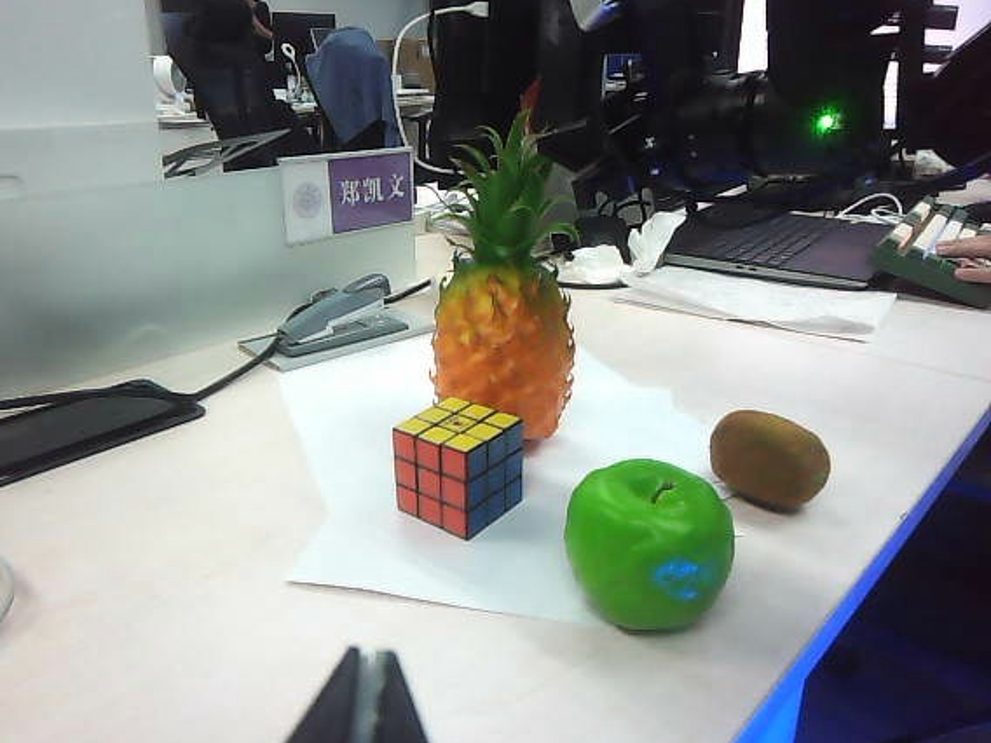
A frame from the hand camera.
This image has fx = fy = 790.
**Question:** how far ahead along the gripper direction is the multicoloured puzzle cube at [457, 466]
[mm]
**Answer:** Approximately 291 millimetres.

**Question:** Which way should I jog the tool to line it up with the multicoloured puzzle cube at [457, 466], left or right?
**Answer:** Right.

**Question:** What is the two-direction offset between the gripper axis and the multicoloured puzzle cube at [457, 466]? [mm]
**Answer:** Right: 12 millimetres / down: 195 millimetres.

